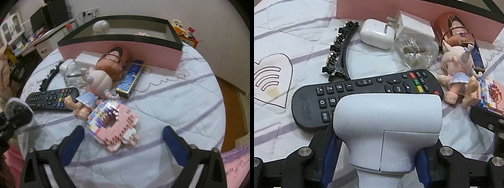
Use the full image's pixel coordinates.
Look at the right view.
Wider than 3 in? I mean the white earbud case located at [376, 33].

no

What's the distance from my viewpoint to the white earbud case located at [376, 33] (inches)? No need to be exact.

8 in

